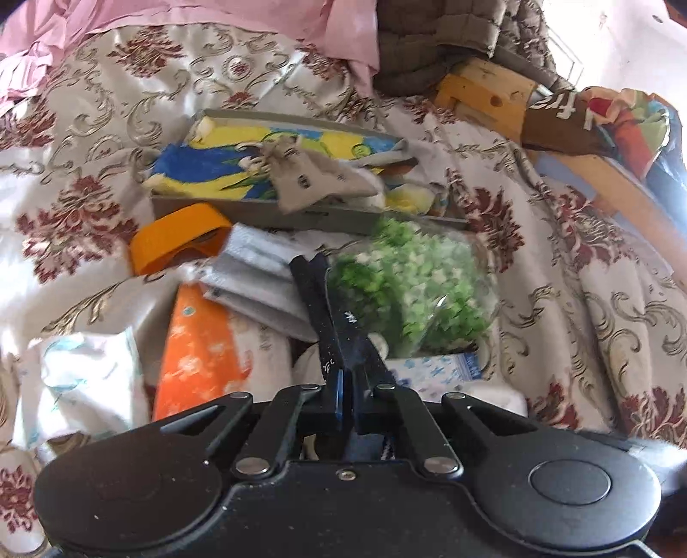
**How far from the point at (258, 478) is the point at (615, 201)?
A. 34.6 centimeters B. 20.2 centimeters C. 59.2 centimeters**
C

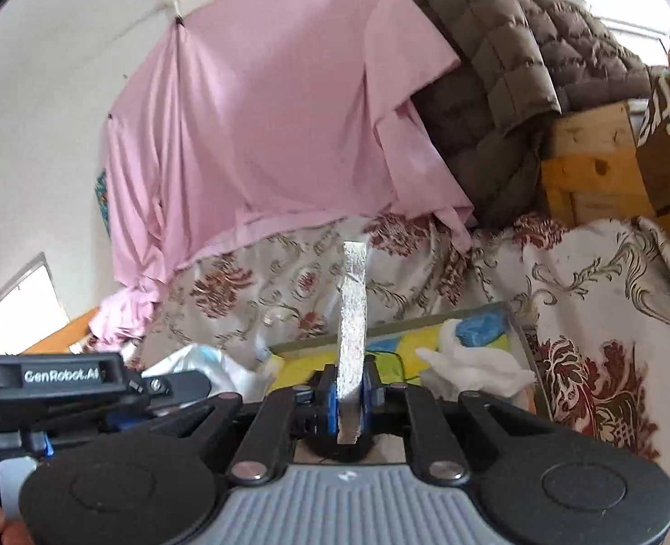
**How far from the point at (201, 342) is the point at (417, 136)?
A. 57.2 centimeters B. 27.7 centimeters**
A

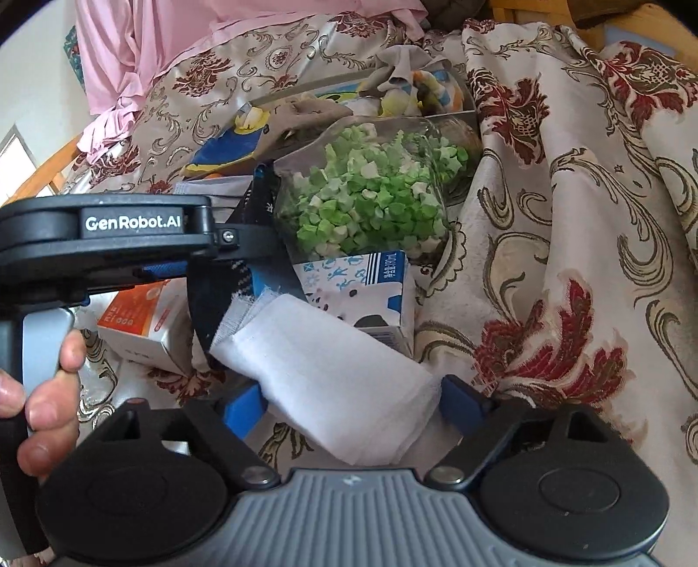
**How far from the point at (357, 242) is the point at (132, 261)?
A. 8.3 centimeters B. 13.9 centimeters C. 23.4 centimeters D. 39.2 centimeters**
B

